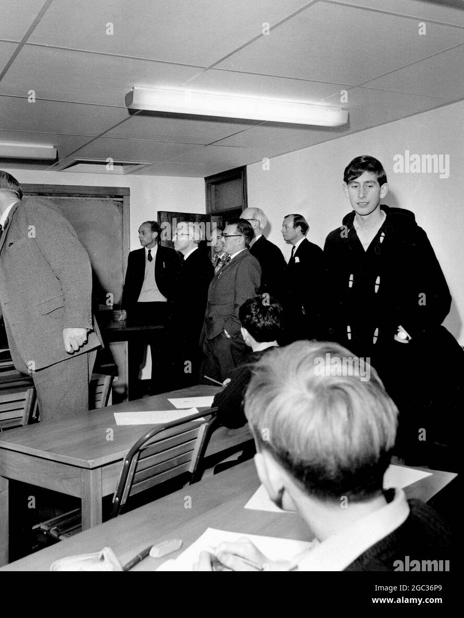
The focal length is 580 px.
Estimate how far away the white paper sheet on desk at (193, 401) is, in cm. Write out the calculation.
Edges: (168, 401), (214, 398)
True size ≈ 18.5 cm
Size in the image = √((214 − 168)² + (401 − 398)²) = 46 px
Distance = focal length × true size / size in the image = 580 × 18.5 / 46 = 233.3 cm
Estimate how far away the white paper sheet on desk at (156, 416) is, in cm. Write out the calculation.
Edges: (113, 417), (197, 412)
True size ≈ 30.8 cm
Size in the image = √((197 − 113)² + (417 − 412)²) = 84 px
Distance = focal length × true size / size in the image = 580 × 30.8 / 84 = 212.7 cm
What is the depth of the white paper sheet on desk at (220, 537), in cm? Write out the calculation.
Edges: (165, 561), (311, 546)
True size ≈ 28.0 cm
Size in the image = √((311 − 165)² + (561 − 546)²) = 147 px
Distance = focal length × true size / size in the image = 580 × 28.0 / 147 = 110.5 cm
